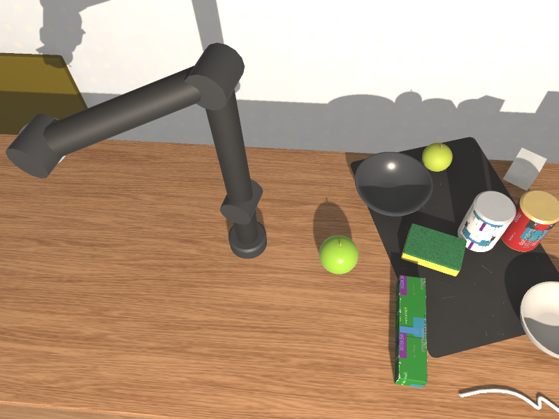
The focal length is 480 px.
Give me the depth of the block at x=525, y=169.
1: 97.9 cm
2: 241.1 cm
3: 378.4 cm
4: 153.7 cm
1: 97.9 cm

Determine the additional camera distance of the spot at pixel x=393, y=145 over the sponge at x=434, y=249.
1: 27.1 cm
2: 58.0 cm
2: 58.0 cm

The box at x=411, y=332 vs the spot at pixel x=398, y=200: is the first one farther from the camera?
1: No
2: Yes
1: No

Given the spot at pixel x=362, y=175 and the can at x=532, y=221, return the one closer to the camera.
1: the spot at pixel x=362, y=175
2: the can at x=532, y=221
2: the can at x=532, y=221

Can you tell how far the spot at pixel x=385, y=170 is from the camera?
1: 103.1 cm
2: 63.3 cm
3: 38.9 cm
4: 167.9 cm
1: 103.1 cm

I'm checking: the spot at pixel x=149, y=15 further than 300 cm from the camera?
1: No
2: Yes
1: No

